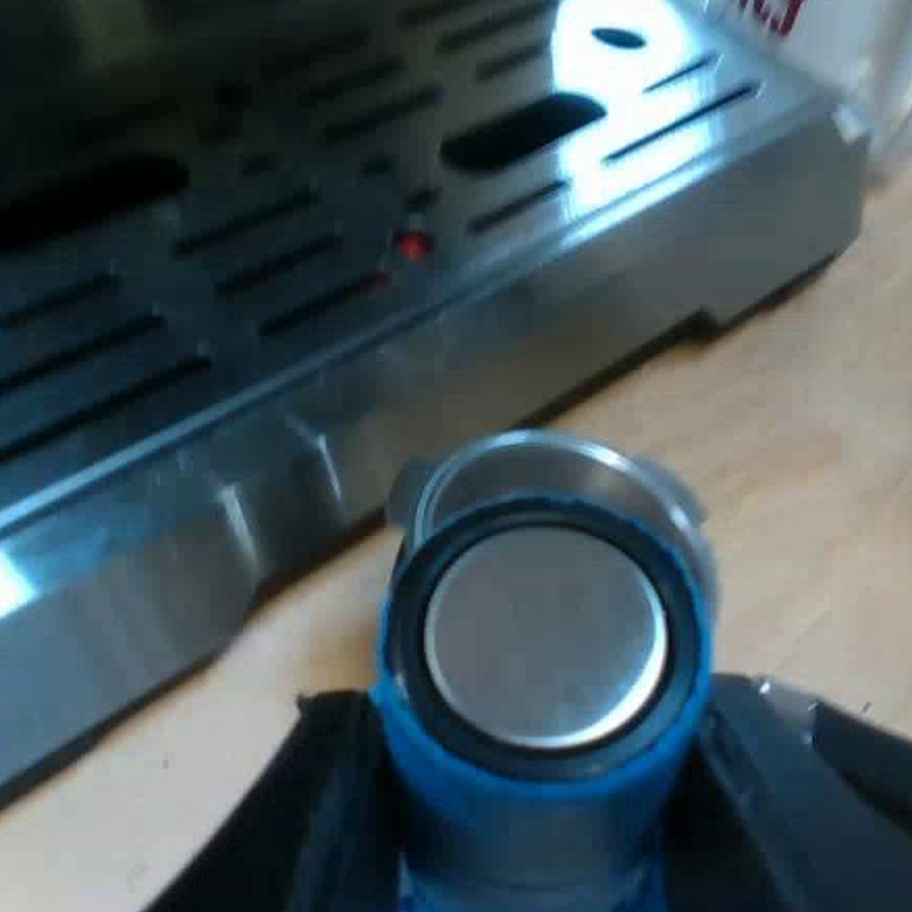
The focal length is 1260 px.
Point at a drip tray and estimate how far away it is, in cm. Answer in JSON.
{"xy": [127, 374], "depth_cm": 25.2}
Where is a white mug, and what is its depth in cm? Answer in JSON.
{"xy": [865, 32], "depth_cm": 41.9}
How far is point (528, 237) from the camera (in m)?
0.301
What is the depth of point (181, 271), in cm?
27.5
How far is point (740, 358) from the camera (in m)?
0.373
